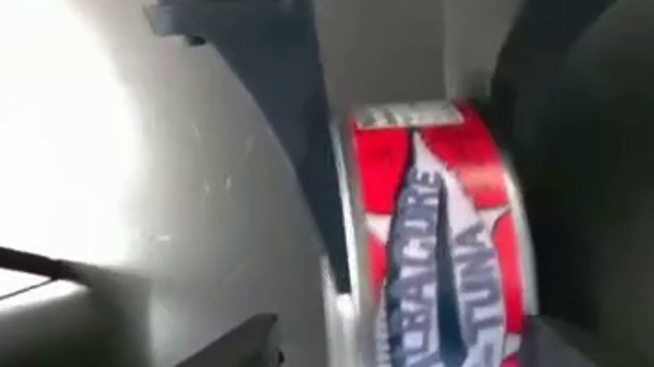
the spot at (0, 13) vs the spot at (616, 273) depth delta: 8.6 inches
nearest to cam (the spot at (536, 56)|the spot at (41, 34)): the spot at (536, 56)
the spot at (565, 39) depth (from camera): 4.8 inches
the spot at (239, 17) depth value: 4.3 inches
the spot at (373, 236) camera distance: 4.3 inches
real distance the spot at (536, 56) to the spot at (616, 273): 2.8 inches
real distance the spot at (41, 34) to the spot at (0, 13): 2.0 inches
